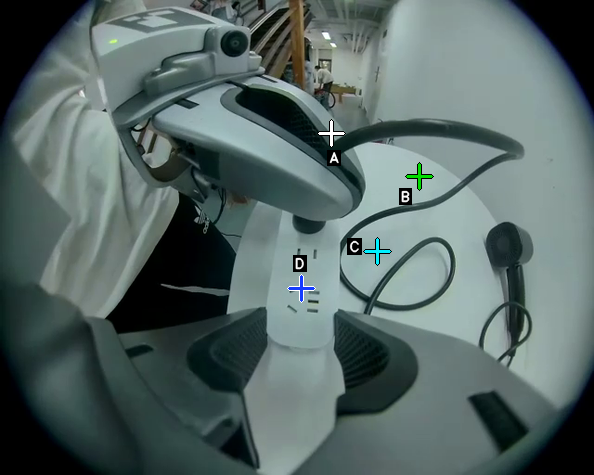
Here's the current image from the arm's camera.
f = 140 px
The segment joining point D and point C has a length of 11.4cm.
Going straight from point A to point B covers 24.3cm.
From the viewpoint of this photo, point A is 9.2cm away.
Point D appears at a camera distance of 9.2cm.
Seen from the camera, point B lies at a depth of 20.8cm.
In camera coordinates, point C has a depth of 15.5cm.
